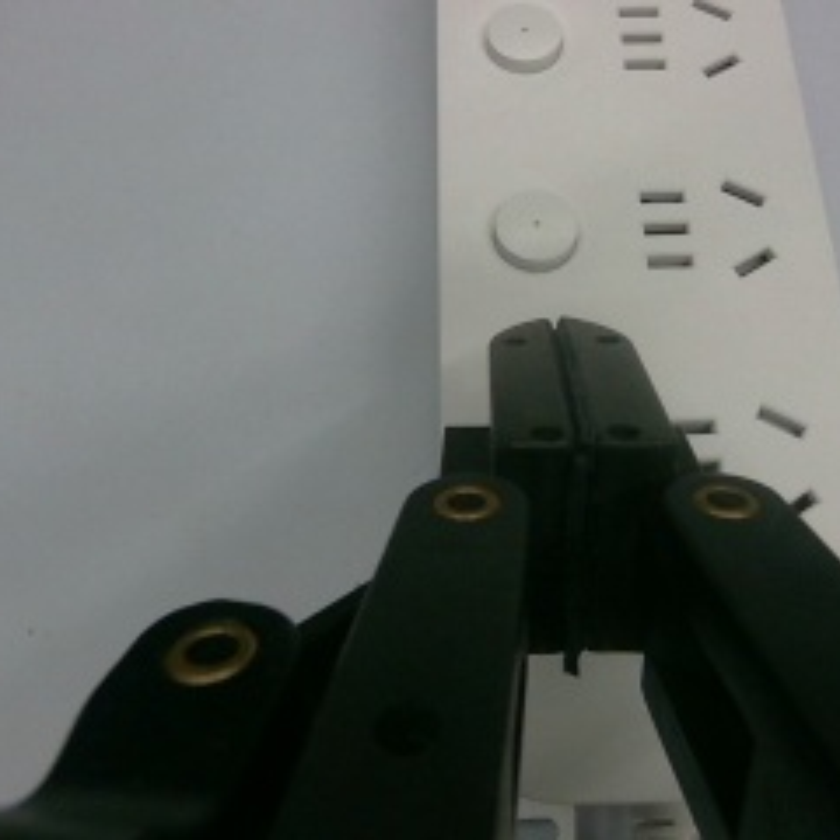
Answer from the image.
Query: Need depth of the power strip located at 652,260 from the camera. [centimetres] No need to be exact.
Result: 13cm
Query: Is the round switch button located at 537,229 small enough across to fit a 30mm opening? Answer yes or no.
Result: yes
